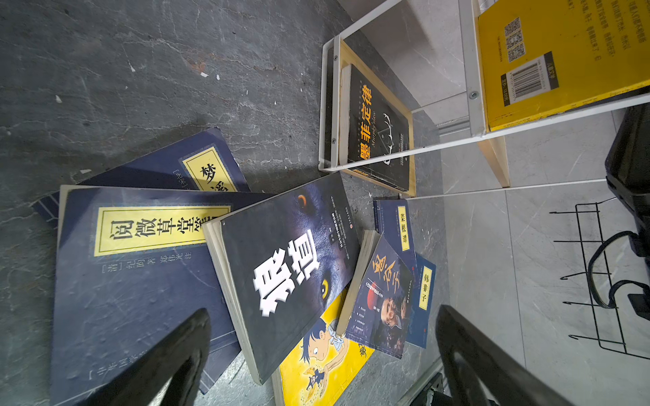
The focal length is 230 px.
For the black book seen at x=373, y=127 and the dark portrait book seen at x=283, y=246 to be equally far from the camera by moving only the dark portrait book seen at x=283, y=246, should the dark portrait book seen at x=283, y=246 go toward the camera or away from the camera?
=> Away from the camera
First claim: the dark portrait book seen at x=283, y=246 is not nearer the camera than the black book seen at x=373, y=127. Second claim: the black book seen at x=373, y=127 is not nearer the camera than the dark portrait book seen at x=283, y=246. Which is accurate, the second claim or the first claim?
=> The second claim
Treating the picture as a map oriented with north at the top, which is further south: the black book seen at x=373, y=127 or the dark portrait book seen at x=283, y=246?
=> The dark portrait book
